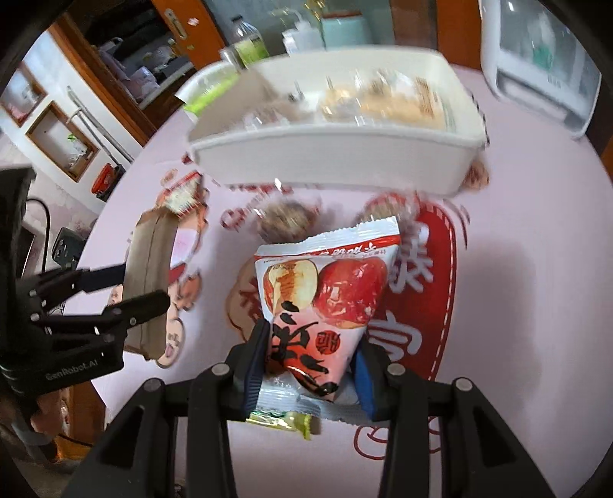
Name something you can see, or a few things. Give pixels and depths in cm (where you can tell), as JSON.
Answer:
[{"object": "white appliance", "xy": [540, 76]}, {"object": "green-yellow packet", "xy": [284, 419], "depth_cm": 14.9}]

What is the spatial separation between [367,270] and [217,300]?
171 mm

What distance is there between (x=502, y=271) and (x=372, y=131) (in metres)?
0.168

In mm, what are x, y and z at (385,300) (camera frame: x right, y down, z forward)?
(64, 30, 182)

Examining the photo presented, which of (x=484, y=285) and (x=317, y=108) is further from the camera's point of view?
(x=317, y=108)

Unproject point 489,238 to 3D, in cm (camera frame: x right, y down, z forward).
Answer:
(17.4, -2.4, 17.4)

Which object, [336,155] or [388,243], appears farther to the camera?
[336,155]

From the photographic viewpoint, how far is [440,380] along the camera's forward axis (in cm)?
14.5

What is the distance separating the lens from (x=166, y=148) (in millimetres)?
417

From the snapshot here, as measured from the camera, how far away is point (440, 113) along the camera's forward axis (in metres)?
0.169

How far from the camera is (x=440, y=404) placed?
0.062 m

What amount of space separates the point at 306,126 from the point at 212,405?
18.7 centimetres

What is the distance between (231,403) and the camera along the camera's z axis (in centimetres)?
6.4

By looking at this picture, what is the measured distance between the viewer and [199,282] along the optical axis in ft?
0.778

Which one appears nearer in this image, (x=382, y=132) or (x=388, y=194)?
(x=382, y=132)

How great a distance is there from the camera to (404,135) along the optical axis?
0.143 metres

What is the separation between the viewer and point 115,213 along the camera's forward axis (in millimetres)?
381

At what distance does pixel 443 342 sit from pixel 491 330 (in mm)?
48
